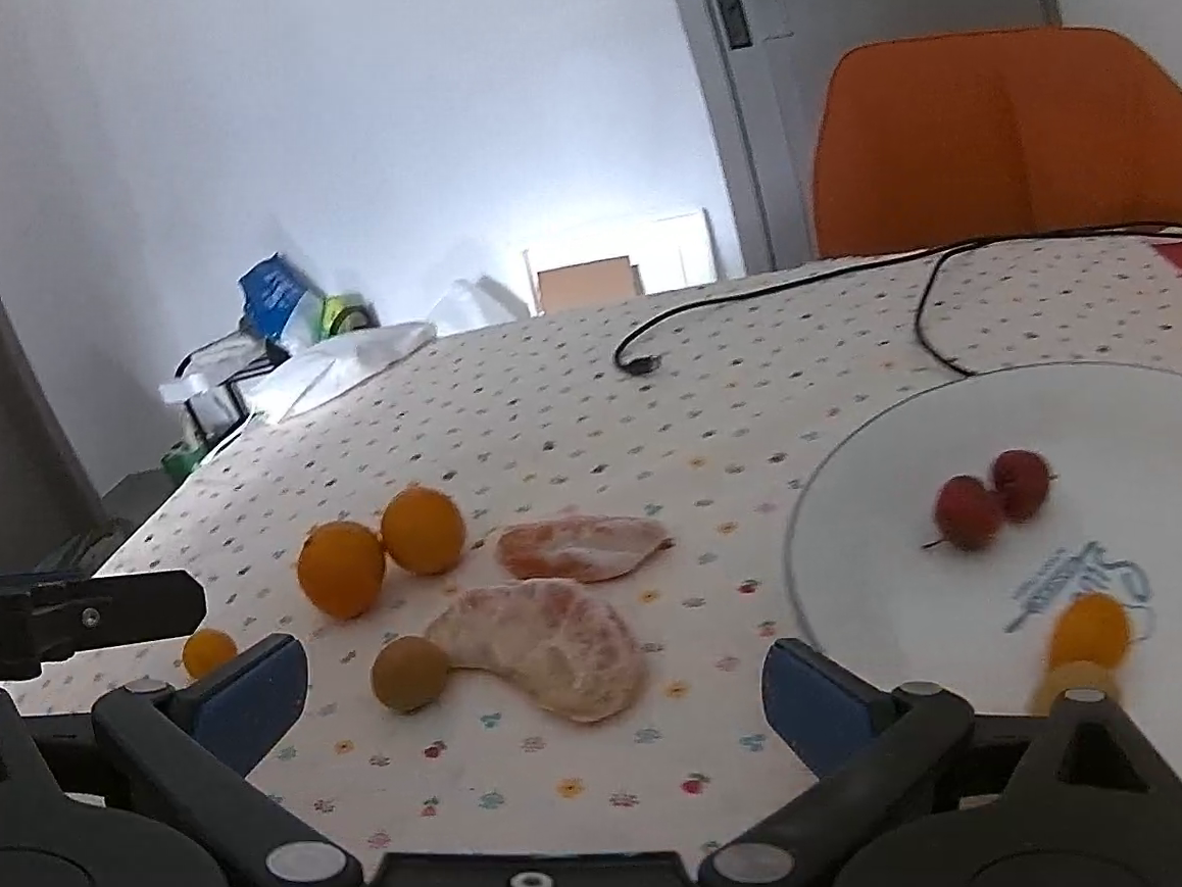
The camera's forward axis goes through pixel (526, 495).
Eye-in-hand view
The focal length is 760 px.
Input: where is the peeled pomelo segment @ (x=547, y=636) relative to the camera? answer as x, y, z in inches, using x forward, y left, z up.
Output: (10.0, -0.2, -2.3)
